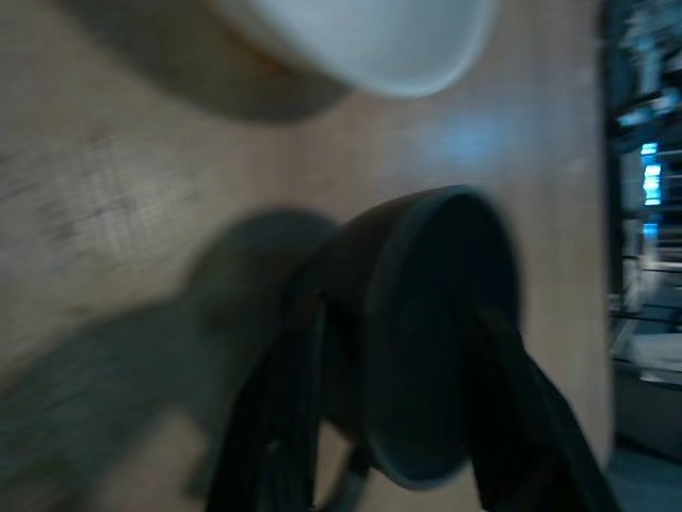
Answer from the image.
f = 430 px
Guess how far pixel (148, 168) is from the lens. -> 11.8 centimetres
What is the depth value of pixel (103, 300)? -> 11.0 centimetres
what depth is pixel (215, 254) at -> 13.2 centimetres
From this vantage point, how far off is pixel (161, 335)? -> 12.0 centimetres
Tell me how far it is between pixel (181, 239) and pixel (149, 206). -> 1.3 centimetres
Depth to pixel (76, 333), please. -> 10.6 centimetres
